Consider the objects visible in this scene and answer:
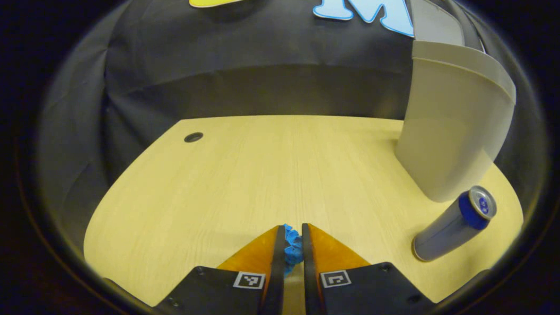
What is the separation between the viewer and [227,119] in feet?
1.708

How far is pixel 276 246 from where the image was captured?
0.315 feet

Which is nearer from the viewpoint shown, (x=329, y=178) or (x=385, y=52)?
(x=329, y=178)

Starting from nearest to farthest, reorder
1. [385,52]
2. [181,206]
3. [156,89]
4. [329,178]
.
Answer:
[181,206] → [329,178] → [385,52] → [156,89]

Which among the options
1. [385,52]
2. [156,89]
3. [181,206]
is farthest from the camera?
[156,89]

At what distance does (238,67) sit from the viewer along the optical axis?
436 millimetres

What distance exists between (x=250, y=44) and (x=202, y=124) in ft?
1.044

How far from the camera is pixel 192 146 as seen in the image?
1.257 ft

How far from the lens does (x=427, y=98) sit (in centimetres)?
19.4

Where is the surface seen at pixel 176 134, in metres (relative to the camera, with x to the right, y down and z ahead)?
(-0.315, -0.074, 0.441)

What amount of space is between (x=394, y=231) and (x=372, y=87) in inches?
18.51

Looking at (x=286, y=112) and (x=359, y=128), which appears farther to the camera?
(x=286, y=112)

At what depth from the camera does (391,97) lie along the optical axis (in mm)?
444

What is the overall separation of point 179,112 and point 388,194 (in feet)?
2.266

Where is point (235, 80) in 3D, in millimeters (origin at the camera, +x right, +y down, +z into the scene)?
(-143, -268, 464)

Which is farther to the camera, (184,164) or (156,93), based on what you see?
(156,93)

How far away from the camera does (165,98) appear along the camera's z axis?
49.8 cm

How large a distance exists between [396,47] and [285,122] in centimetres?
44.9

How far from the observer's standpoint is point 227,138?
1.343 feet

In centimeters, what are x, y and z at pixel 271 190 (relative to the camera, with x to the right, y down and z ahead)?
(-1.4, 5.9, 26.2)

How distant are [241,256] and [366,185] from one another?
0.811ft

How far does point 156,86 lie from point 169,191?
49.8 centimetres

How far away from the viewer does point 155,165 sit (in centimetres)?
31.7
